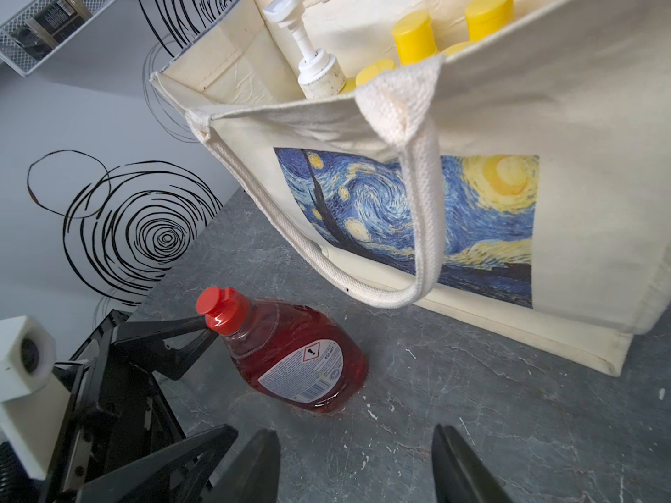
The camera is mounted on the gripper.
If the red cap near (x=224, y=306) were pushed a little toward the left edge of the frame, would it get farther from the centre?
yes
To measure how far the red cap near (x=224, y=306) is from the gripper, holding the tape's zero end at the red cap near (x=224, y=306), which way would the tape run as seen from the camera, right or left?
right
